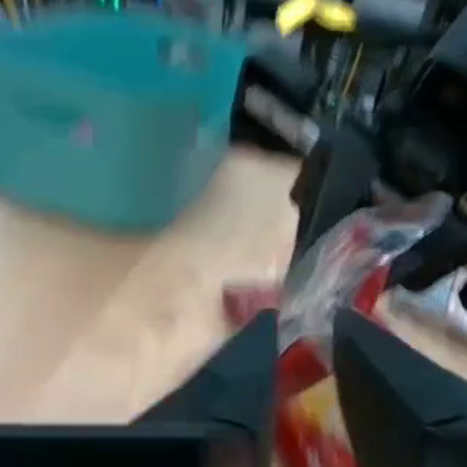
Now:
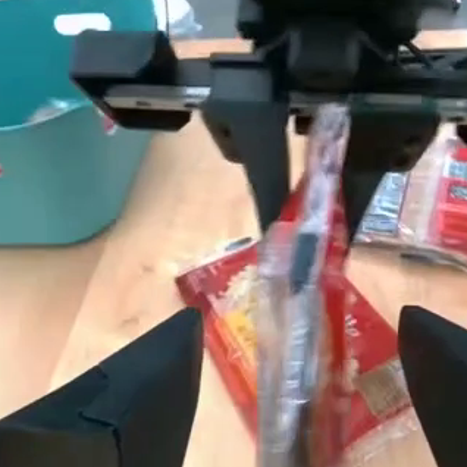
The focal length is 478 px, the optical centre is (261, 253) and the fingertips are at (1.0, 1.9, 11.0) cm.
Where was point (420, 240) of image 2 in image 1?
out of view
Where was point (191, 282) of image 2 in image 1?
[239, 298]
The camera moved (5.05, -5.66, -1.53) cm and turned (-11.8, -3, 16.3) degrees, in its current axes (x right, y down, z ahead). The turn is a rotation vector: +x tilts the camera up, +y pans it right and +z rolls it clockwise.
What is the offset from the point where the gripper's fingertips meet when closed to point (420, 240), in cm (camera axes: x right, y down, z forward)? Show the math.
Match in image 1: out of view, so can't triangulate
Depth by eye ≈ 35.4 cm
Right of the camera = (x - centre x) · depth / focal length = (420 - 261) · 35.4 / 478 = 11.8 cm
Down from the camera = (y - centre y) · depth / focal length = (240 - 253) · 35.4 / 478 = -1.0 cm
Offset = (right, down, depth) - fingertips = (11.8, -1.0, 35.4) - (1.0, 1.9, 11.0) = (10.8, -2.9, 24.4) cm
Would closing now pinch that exact spot? no
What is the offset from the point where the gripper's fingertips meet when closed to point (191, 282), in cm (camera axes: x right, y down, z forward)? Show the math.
Match in image 1: (239, 298)
Lens distortion: small
Without the rotation = (239, 298) rotated by (11.8, 3, -16.3) degrees = (263, 201)
Shift in y = 201 - 282 = -81 px
Pixels from centre = 201 - 253 = -52 px
Depth = (focal length · move down - pixels from centre · move ahead) / shift = (478 · (-5.66) - (-52) · (-1.53)) / (-81) = (-2705.48 - 79.56) / (-81) = -2785.04 / (-81) = 34.4 cm
Right of the camera = (x - centre x) · depth / focal length = (191 - 261) · 34.4 / 478 = -5.0 cm
Down from the camera = (y - centre y) · depth / focal length = (282 - 253) · 34.4 / 478 = 2.1 cm
Offset = (right, down, depth) - fingertips = (-5.0, 2.1, 34.4) - (1.0, 1.9, 11.0) = (-6.0, 0.2, 23.4) cm
Would closing now pinch that exact spot? no
